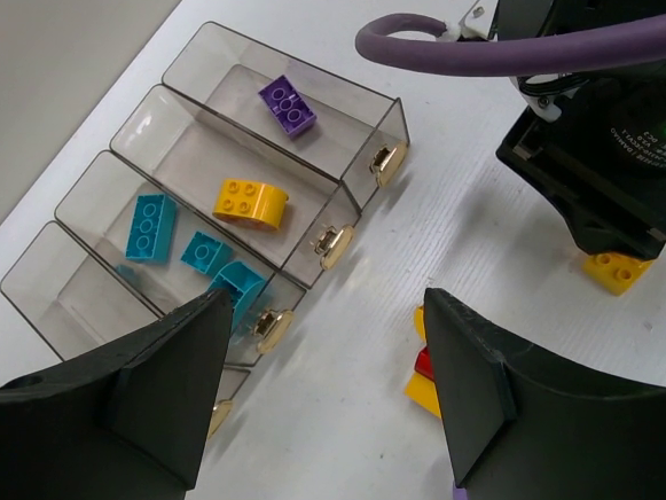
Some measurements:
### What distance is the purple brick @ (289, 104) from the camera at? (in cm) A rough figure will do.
43 centimetres.

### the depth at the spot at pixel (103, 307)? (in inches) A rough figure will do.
It's 17 inches away.

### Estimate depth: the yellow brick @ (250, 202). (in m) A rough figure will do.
I'd estimate 0.37 metres.

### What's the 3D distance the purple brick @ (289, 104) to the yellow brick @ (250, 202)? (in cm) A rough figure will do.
Around 11 centimetres.

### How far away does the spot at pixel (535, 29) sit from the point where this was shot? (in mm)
132 millimetres from the camera.

